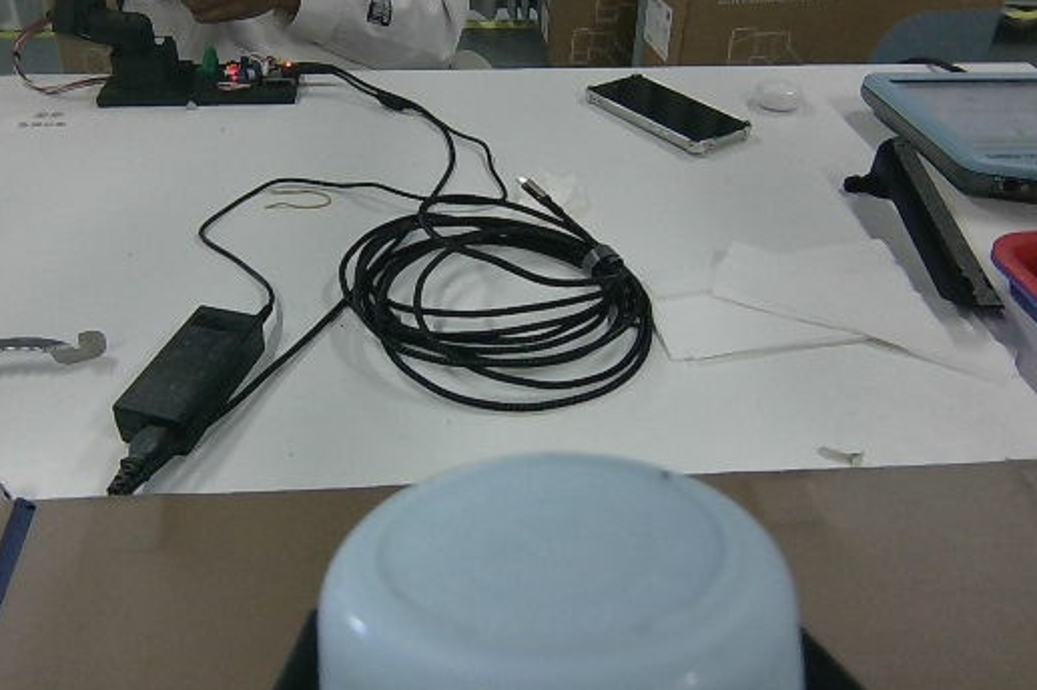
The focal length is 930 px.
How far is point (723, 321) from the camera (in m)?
0.66
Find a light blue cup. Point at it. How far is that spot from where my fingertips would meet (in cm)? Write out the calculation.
Where the fingertips would meet: at (548, 650), depth ≈ 16.0 cm
Light blue cup: at (548, 624), depth ≈ 11.0 cm
Ahead = object depth - fingertip depth = 11.0 - 16.0 = -5.0 cm
Right of the fingertips ≈ -0.4 cm
Down from the fingertips ≈ -2.1 cm
Total distance = √(ahead² + right² + down²) = √((-5.0)² + (-0.4)² + (-2.1)²) = 5.4 cm
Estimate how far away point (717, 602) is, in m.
0.11
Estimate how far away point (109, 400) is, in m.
0.59
